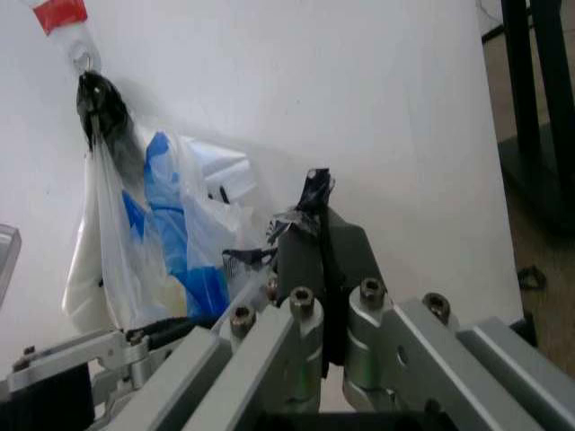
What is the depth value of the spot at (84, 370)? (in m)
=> About 0.145 meters.
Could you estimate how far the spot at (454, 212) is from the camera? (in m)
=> About 0.465 meters.
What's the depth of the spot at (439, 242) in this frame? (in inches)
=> About 18.7 inches.
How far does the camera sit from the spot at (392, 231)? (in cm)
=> About 46.4 centimeters.
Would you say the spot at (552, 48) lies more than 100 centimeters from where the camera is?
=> No.
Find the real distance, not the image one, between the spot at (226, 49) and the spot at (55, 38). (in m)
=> About 0.219 meters.
